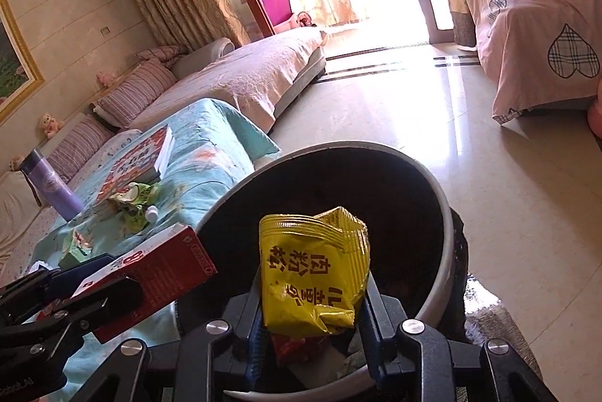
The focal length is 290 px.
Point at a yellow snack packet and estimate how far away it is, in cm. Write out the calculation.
Pixel: (314, 259)
Endpoints: (261, 275), (368, 270)
Span in pixels = sqrt((368 - 261)^2 + (275 - 270)^2) = 107 px
Actual span ≈ 3.8 cm
Depth = focal length * actual span / span in pixels = 290 * 3.8 / 107 = 10.3 cm
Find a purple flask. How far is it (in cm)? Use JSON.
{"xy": [69, 201], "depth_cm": 50.0}
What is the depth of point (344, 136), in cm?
128.3
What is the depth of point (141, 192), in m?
0.371
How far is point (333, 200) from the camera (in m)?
0.269
